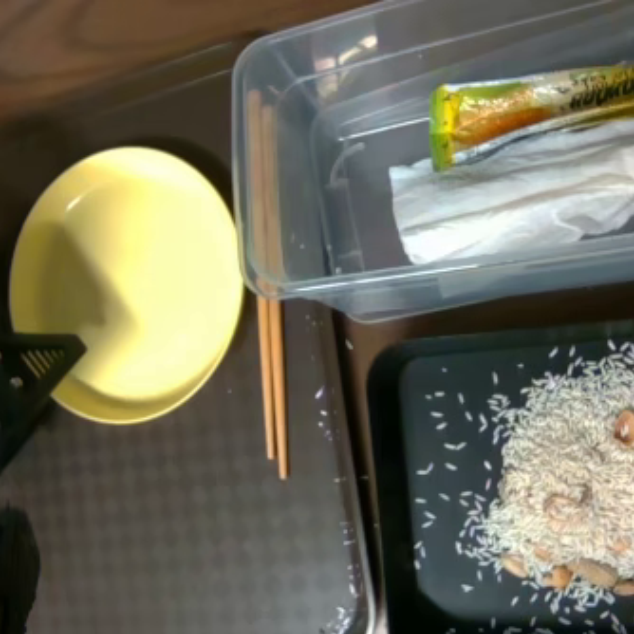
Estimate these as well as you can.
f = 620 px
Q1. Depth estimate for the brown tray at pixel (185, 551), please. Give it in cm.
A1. 41.0 cm

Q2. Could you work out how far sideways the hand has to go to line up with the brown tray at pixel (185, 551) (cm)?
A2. 10.0 cm left

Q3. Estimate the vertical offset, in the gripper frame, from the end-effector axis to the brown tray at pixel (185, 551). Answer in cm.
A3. 22.8 cm down

